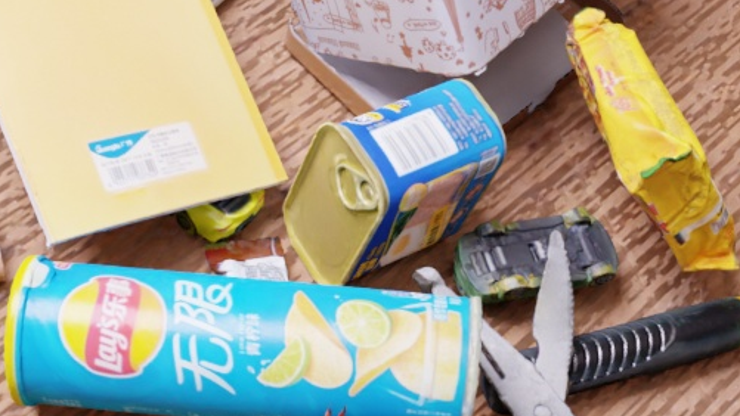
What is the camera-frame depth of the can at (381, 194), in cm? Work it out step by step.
Opposite edges: (286, 226), (503, 129)
True size parallel to the image plane ~ 12.1 cm
Size in the image = sqrt((503 - 286)**2 + (226 - 129)**2) = 238 px
Focal length ~ 1360 px
Depth = focal length * true size / size in the image = 1360 * 12.1 / 238 = 69.1 cm
